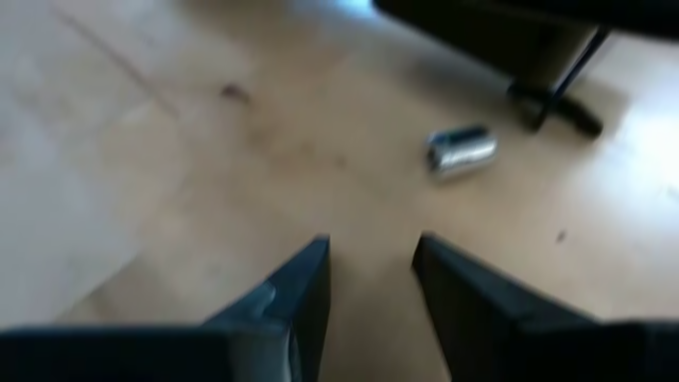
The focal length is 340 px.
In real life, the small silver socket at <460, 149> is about 1.0in long.
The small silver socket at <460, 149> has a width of 0.6in.
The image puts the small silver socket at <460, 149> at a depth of 5.0in.
